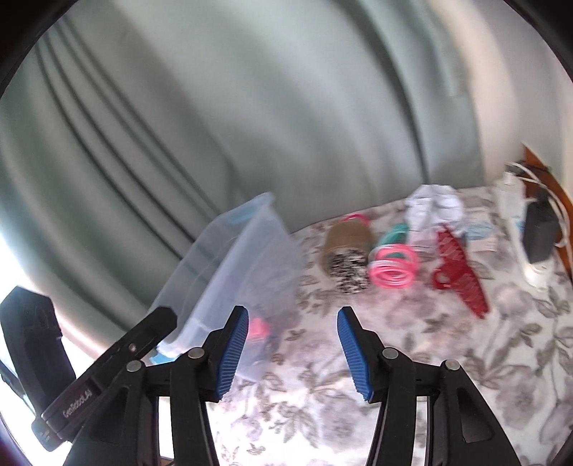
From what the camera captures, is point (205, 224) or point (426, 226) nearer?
point (426, 226)

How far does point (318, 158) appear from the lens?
0.374m

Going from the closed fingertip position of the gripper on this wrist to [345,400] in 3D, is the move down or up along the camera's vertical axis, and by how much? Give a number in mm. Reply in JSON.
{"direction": "down", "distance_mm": 138}

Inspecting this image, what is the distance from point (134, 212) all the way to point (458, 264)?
0.591 meters

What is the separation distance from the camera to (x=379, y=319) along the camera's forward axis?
263mm

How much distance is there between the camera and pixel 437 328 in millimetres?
203

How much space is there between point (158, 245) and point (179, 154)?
0.215m

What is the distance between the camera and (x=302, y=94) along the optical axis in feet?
0.913

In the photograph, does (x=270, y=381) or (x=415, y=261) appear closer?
(x=415, y=261)

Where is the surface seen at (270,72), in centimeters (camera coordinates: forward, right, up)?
(25.7, -2.9, 27.7)

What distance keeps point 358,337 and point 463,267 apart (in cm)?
19.2

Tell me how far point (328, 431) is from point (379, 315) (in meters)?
0.163

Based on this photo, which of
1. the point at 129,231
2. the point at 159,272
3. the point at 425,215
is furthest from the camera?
the point at 159,272

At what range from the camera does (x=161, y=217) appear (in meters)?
0.442

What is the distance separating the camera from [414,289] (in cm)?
25.8

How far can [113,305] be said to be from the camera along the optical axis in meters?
0.305

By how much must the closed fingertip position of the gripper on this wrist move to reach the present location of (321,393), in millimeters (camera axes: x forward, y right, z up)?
(104, 40, -142)

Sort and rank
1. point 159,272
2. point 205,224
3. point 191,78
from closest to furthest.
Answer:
1. point 191,78
2. point 159,272
3. point 205,224

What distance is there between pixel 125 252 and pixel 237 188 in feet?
0.978

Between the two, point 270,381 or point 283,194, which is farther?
point 283,194

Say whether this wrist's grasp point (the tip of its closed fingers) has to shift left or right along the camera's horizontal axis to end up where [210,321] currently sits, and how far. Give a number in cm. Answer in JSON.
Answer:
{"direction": "left", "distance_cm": 9.4}

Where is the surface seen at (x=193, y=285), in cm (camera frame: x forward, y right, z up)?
(40.9, -19.2, -6.8)

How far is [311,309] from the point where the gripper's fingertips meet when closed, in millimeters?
229

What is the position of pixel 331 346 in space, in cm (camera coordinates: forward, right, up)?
(27.7, 5.8, -12.9)

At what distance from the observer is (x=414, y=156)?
0.289 metres

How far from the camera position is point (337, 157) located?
0.362 metres

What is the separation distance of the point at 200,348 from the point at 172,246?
46.3 cm
